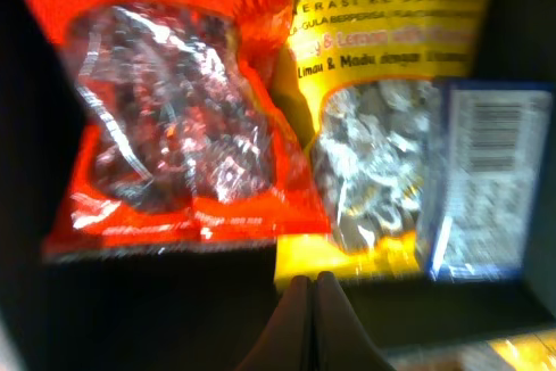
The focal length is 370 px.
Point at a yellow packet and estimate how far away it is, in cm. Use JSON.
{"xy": [391, 34], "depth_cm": 14.1}
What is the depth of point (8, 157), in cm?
11.8
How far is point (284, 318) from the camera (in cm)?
7.0
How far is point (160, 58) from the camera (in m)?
0.114
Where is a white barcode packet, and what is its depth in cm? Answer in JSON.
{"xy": [490, 122], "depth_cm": 12.6}
